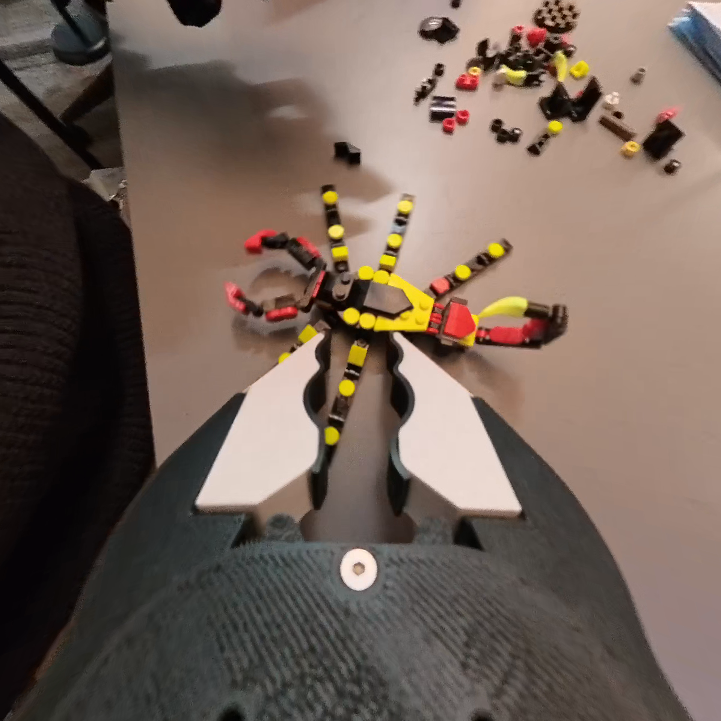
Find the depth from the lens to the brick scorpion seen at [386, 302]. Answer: About 14.5 centimeters.
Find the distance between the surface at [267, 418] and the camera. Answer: About 8.5 centimeters.
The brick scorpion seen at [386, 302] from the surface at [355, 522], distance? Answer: About 10.4 centimeters.
